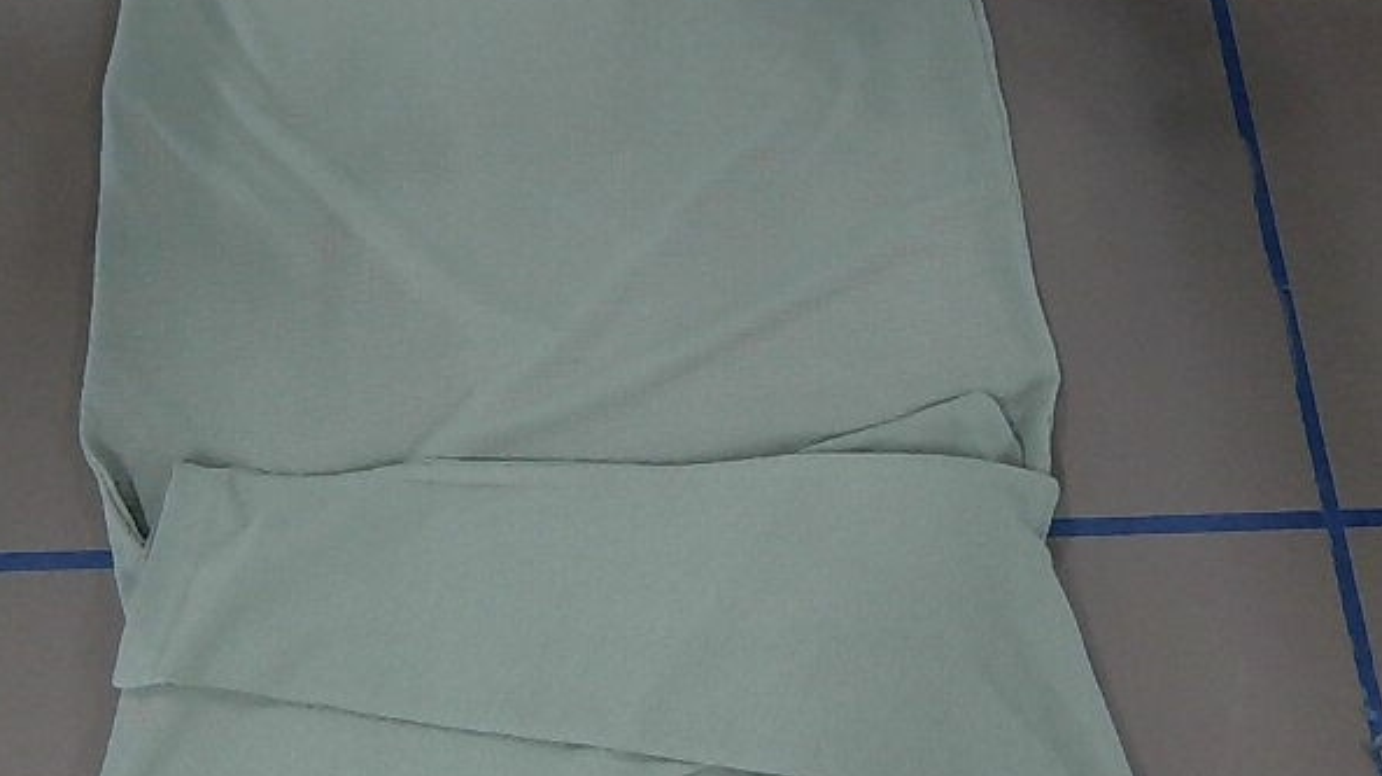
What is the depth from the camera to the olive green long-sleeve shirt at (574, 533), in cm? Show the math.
Opposite edges: (96, 533), (1052, 533)
Physical span ≈ 48.4 cm
Span in pixels = 1052 − 96 = 956 px
Focal length ≈ 1610 px
Distance from the camera = focal length × physical span / span in pixels = 1610 × 48.4 / 956 = 81.5 cm
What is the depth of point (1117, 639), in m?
0.825
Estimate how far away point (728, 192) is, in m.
0.920
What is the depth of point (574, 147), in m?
0.926
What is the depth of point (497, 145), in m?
0.929
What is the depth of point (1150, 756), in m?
0.802
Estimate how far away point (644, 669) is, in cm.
79.1
